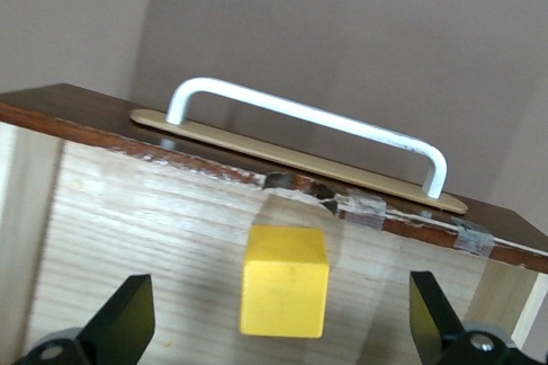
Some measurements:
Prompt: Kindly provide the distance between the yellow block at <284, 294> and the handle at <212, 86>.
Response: Roughly 12.5 centimeters in a straight line.

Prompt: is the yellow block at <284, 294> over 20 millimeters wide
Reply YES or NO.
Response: YES

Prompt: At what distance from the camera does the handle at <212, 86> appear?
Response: Somewhere near 24.1 centimeters.

